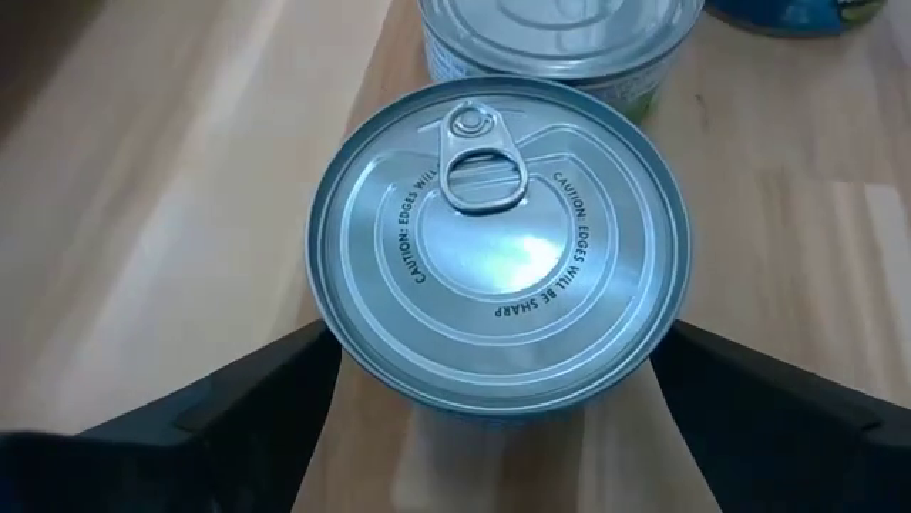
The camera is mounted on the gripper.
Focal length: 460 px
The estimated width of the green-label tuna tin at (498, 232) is 80 millimetres.
